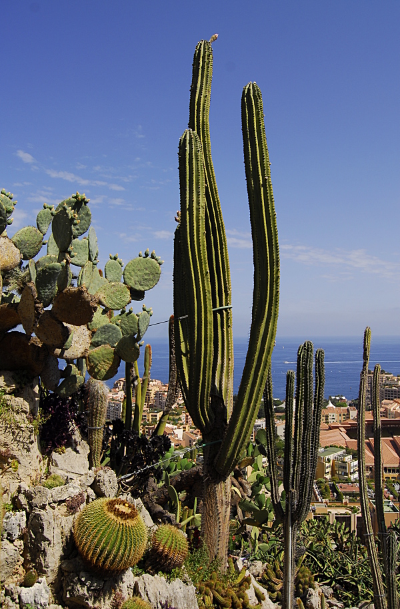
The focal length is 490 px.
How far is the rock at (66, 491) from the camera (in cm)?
428.5
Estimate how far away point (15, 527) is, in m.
4.023
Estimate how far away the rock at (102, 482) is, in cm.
466.8
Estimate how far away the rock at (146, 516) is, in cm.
509.0
